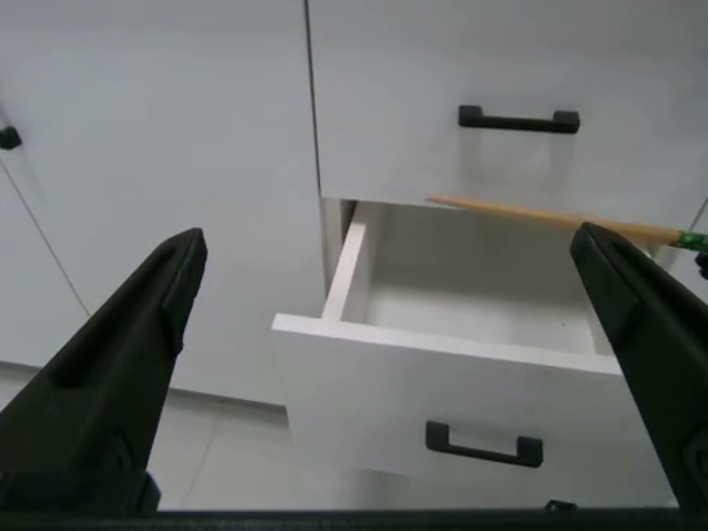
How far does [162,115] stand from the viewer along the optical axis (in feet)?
1.597

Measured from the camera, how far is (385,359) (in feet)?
1.278

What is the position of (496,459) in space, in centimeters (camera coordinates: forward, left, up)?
(42.0, -12.4, -17.0)

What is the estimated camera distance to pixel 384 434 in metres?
0.467

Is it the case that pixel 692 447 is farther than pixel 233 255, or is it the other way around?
pixel 233 255

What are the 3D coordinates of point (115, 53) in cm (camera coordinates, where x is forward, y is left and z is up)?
(45.2, 22.0, 19.5)

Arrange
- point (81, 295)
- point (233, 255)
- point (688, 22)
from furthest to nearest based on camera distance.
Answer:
point (81, 295) → point (233, 255) → point (688, 22)

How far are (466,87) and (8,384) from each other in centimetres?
102.3

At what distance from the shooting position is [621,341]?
0.361 ft

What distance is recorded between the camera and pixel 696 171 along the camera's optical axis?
0.435 meters

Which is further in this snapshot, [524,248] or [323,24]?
[524,248]

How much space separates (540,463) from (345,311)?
0.219m

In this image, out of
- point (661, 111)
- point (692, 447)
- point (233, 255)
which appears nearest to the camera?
point (692, 447)

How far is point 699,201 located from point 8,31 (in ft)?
2.193

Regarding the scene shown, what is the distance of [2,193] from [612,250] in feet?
2.280

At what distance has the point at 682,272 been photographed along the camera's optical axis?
50.8 centimetres

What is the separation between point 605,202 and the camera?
0.469m

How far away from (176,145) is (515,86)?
1.101 ft

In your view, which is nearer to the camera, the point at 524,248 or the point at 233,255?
the point at 233,255

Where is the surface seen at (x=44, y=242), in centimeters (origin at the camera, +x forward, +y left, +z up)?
(64.3, 40.7, 3.0)

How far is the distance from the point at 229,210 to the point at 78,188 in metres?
0.184

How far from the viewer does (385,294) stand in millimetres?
640

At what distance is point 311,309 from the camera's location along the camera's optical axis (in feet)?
2.062
